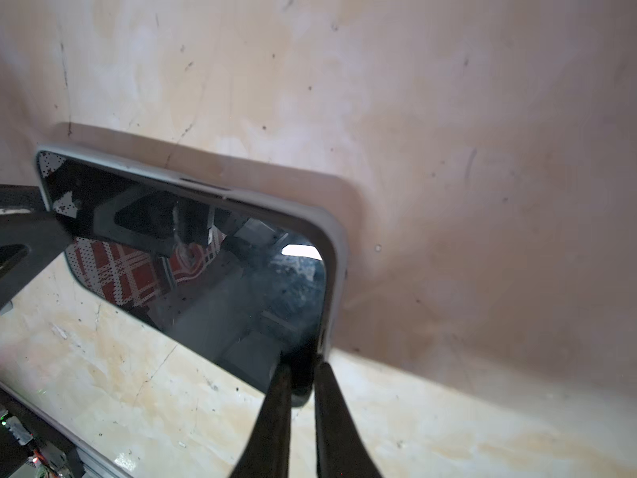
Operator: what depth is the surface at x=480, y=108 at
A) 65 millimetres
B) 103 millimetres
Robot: A
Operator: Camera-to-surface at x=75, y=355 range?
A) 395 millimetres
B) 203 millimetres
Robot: B
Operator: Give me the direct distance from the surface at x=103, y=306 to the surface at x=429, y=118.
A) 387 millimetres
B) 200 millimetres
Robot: B
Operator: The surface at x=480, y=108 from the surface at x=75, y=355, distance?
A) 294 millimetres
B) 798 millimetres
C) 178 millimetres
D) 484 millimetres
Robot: A
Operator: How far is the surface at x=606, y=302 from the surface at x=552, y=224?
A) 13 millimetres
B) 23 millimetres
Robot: B
